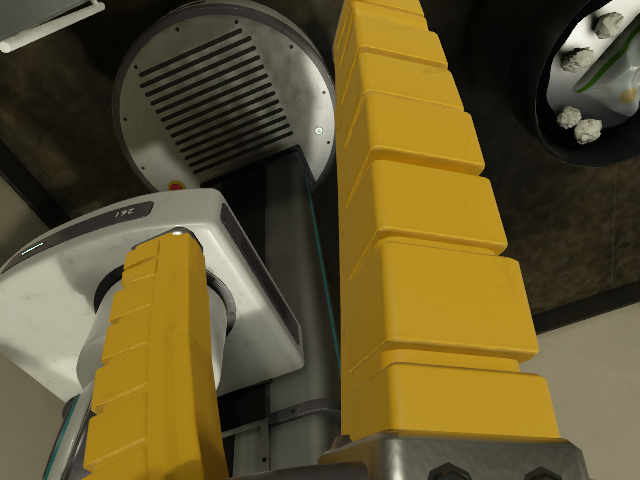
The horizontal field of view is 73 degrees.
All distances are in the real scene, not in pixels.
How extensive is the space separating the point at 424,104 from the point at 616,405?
1.969 metres

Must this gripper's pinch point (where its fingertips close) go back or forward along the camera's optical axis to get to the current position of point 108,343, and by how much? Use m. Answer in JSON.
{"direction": "back", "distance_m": 0.029}

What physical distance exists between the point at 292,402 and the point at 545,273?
164.0cm

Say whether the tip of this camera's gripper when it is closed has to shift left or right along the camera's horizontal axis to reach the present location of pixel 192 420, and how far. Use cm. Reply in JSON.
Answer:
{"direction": "left", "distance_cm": 2.6}

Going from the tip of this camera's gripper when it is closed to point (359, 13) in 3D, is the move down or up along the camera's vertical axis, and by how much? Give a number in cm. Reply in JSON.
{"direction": "up", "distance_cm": 3.4}

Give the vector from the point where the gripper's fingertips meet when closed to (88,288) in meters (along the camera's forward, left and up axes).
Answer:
(0.320, 0.246, -0.062)

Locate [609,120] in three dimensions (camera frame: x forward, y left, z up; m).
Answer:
(1.017, -0.678, 0.280)

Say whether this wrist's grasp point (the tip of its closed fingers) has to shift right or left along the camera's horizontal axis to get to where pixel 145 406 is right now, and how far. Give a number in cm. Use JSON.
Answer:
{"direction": "left", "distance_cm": 3.8}

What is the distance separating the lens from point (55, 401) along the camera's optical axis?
3.805ft

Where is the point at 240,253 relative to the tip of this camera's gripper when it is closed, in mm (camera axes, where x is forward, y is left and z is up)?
(338, 88, -25)

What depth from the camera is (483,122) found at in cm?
142.5

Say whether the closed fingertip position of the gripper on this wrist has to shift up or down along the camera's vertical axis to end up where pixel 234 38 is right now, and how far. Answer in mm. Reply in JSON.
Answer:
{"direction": "up", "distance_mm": 444}

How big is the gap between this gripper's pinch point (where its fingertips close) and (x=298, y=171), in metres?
0.940

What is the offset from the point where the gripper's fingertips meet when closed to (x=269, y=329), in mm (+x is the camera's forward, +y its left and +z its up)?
(383, 61, -118)

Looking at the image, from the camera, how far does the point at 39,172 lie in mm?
1364

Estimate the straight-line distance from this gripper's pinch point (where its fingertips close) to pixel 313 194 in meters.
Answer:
1.379

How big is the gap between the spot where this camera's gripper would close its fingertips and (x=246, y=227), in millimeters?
797

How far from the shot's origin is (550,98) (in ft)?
3.186

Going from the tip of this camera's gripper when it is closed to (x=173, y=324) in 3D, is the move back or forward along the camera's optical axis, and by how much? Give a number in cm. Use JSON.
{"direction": "back", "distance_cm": 2.9}

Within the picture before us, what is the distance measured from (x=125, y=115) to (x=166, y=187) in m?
0.207
